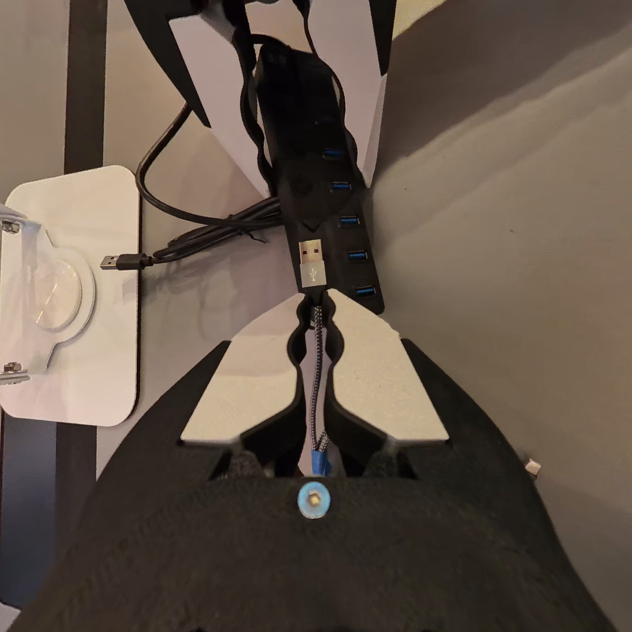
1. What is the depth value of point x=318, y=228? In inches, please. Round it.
6
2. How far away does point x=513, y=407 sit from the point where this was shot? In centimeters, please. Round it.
16
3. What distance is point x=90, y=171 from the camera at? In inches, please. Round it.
10
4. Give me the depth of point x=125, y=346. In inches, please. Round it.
9
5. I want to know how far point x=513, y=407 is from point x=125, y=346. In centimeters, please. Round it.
29
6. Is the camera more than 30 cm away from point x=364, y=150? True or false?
false
